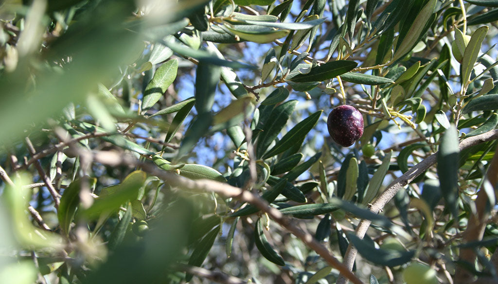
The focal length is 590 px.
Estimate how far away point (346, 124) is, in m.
0.359
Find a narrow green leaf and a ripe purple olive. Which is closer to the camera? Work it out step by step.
Narrow green leaf: at (450, 168), depth ≈ 24.4 cm
Ripe purple olive: at (345, 125), depth ≈ 35.9 cm
Compare the depths: 24.4 < 35.9
Closer: narrow green leaf
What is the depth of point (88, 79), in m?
0.201
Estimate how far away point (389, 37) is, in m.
0.357
